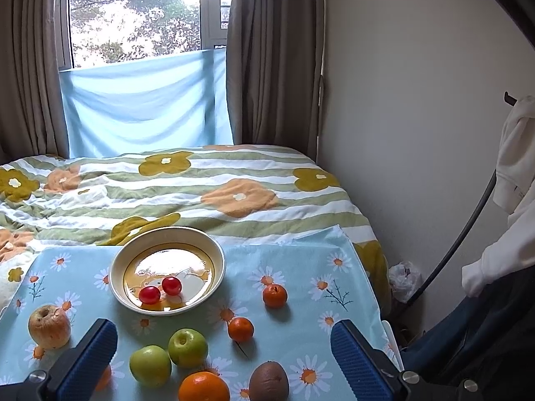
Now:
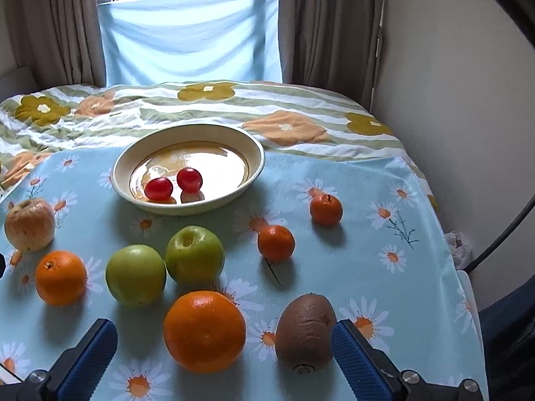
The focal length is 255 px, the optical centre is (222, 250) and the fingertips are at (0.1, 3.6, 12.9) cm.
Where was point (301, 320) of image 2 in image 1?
[262, 380]
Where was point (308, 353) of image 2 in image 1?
[270, 400]
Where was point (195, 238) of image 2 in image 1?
[188, 338]
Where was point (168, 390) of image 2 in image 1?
out of view
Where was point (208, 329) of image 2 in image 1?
[206, 395]
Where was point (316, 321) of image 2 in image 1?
[272, 380]
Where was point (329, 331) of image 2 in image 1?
[281, 384]
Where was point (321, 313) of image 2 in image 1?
[274, 374]
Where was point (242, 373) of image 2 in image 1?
out of view
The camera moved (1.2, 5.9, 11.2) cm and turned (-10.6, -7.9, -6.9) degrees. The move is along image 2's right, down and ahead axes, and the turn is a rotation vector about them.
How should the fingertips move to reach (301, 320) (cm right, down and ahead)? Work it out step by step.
Same point in image 1: (262, 380)
Lens distortion: too large to triangulate
Depth by eye ≈ 17.6 cm
Right of the camera ≈ 5.9 cm
Down from the camera ≈ 5.1 cm
From the fingertips = (right, down, depth) − fingertips = (5.9, 5.1, 17.6) − (0.1, 3.6, 12.9) = (5.8, 1.5, 4.7) cm
Is that point where the fingertips would close? no
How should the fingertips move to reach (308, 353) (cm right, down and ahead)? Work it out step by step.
Same point in image 1: (270, 400)
Lens distortion: too large to triangulate
Depth by eye ≈ 16.2 cm
Right of the camera ≈ 6.1 cm
Down from the camera ≈ 7.3 cm
From the fingertips = (right, down, depth) − fingertips = (6.1, 7.3, 16.2) − (0.1, 3.6, 12.9) = (6.0, 3.7, 3.3) cm
Is that point where the fingertips would close? no
